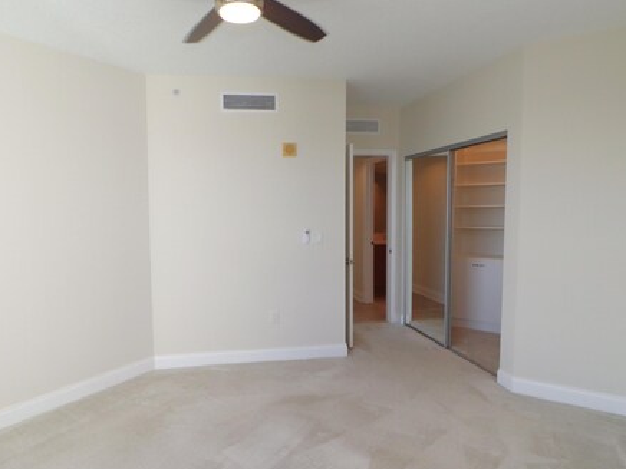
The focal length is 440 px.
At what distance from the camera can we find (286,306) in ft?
13.4

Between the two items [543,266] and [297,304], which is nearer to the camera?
[543,266]

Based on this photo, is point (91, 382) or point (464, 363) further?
point (464, 363)

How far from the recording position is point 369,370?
3853mm

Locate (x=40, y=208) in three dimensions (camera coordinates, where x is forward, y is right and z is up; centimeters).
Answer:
(289, -191, 18)

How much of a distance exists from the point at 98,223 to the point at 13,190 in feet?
2.21

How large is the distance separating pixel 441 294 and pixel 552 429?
11.2 ft

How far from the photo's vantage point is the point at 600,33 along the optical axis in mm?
3179

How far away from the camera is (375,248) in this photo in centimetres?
691

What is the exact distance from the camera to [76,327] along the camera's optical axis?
3.13m

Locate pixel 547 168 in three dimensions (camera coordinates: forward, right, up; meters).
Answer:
(3.34, 1.63, 0.46)

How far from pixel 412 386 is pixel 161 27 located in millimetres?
3156

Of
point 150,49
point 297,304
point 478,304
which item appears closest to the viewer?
point 150,49

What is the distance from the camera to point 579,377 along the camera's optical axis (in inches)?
130

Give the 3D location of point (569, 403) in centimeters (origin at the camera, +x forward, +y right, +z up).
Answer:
(330, 180, -121)

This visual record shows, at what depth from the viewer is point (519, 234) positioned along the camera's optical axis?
3443 millimetres

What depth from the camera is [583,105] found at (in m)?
3.23

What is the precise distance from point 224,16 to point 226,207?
2042 millimetres

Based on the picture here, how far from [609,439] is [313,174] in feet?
9.26

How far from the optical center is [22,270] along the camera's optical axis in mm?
2773

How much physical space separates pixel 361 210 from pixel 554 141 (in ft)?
10.7

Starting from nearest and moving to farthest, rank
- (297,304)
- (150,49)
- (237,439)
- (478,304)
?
(237,439), (150,49), (297,304), (478,304)

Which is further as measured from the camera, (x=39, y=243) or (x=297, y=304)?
(x=297, y=304)
